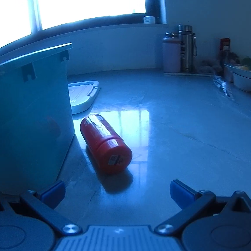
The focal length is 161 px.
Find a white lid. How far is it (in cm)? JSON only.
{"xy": [83, 97], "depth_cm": 43.6}
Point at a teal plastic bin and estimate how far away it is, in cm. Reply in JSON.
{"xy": [11, 127], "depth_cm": 12.3}
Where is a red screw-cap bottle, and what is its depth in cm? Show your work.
Position in the image: (106, 145)
Edge pixels: (91, 154), (117, 134)
Apparent size = √((117 − 91)² + (154 − 134)²) = 33 px
Real size ≈ 4.5 cm
Distance = focal length × real size / apparent size = 161 × 4.5 / 33 = 22.0 cm
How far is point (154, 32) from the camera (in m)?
0.647
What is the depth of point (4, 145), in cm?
12.4
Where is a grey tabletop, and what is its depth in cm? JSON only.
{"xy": [196, 136], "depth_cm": 28.0}
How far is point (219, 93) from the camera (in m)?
0.446
